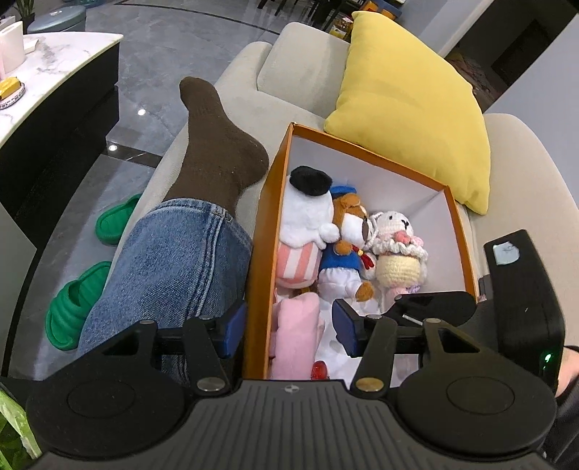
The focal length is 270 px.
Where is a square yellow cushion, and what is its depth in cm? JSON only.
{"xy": [405, 105], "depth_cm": 42.2}
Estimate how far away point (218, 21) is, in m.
1.465
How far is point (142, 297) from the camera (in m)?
0.150
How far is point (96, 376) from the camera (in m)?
0.052
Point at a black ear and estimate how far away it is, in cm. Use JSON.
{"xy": [310, 182], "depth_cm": 23.3}
